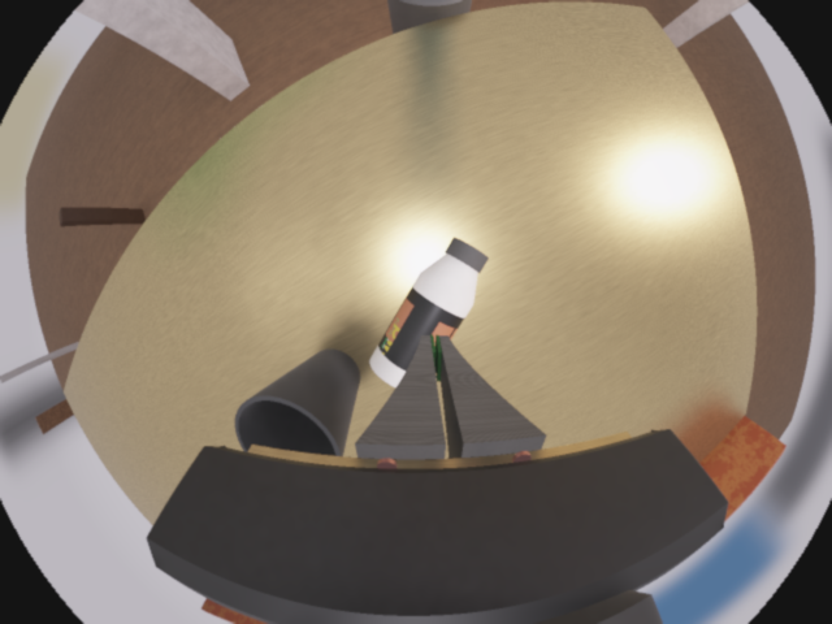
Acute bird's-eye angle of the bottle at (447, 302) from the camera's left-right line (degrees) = 60
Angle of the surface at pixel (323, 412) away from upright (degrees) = 5
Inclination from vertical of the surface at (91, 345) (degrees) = 90
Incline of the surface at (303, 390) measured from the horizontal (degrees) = 84
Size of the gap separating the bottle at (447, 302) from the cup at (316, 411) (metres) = 0.020
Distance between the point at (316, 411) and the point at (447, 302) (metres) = 0.106
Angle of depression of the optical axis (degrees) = 77
